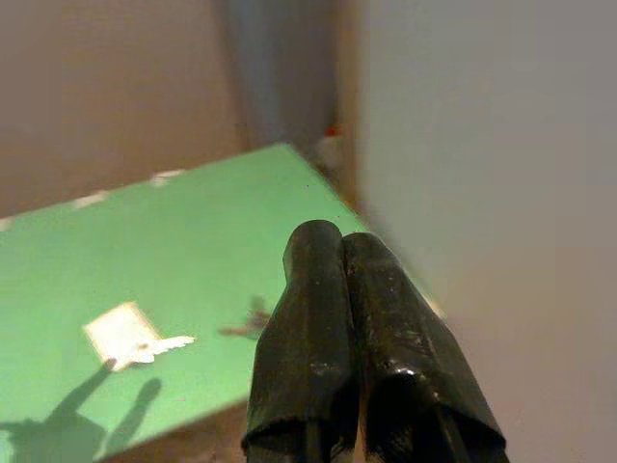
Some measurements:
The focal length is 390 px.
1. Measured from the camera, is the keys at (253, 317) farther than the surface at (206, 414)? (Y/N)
Y
